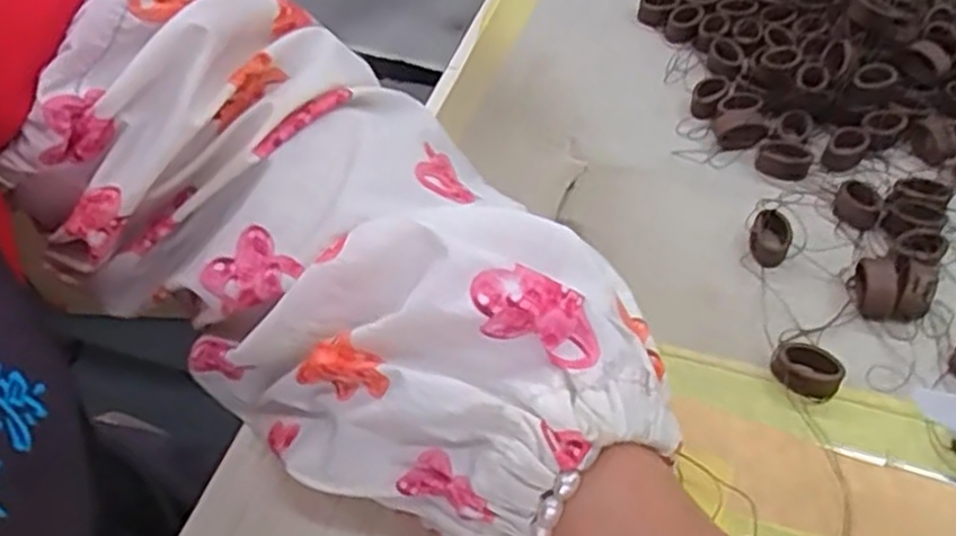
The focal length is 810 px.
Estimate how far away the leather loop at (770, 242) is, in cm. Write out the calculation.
Edges: (770, 208), (770, 268)
Physical span ≈ 2.2 cm
Span in the image = 268 - 208 = 60 px
Distance = focal length * physical span / span in the image = 810 * 2.2 / 60 = 29.7 cm
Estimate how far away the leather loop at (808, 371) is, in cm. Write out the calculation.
Edges: (773, 354), (839, 387)
Physical span ≈ 2.5 cm
Span in the image = sqrt((839 - 773)^2 + (387 - 354)^2) = 74 px
Distance = focal length * physical span / span in the image = 810 * 2.5 / 74 = 27.4 cm
